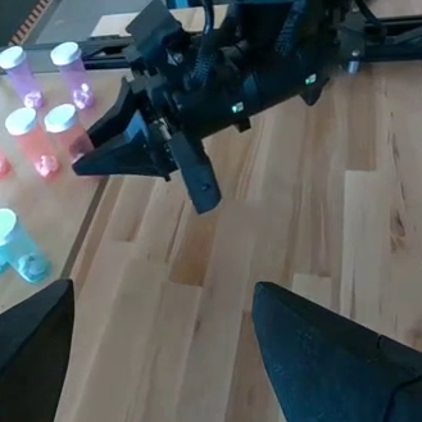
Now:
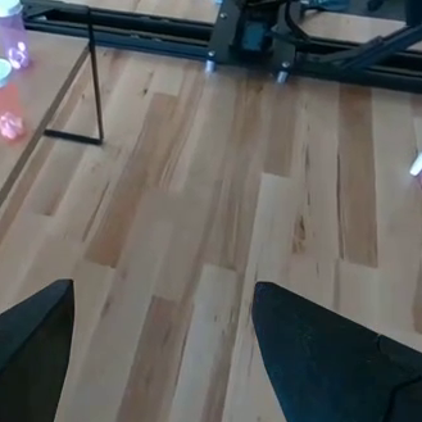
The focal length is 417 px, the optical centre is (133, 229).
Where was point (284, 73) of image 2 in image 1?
[354, 63]
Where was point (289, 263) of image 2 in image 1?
[389, 263]
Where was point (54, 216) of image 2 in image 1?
[135, 241]
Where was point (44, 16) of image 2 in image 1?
[103, 51]
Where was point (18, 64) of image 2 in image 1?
[83, 104]
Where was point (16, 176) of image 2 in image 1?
[94, 210]
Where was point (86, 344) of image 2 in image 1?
[180, 367]
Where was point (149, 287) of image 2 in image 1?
[238, 304]
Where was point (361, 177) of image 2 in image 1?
out of view
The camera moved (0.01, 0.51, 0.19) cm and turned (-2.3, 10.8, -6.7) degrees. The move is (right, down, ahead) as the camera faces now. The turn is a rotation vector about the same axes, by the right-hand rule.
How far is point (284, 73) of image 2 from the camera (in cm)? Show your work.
Same point in image 1: (354, 63)
Lens distortion: small
Without the rotation = (354, 63) rotated by (2.3, -10.8, 6.7) degrees = (281, 78)
Disparity in y = 78 - 73 = 5 px, too small to triangulate
Depth by eye: about 59.6 cm
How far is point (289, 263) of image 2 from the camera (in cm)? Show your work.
Same point in image 1: (389, 263)
Lens distortion: small
Without the rotation = (389, 263) rotated by (2.3, -10.8, 6.7) degrees = (286, 267)
Disparity in y = 267 - 263 = 4 px, too small to triangulate
Depth by eye: about 43.9 cm
